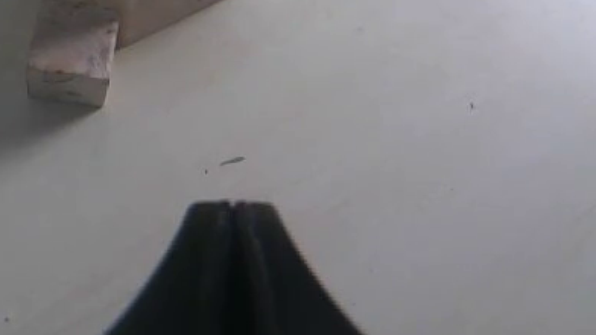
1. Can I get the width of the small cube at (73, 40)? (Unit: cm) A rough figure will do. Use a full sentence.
The width across the small cube at (73, 40) works out to 4 cm.
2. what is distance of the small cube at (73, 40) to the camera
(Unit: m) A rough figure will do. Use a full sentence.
Seen from the camera, the small cube at (73, 40) lies at a depth of 0.36 m.
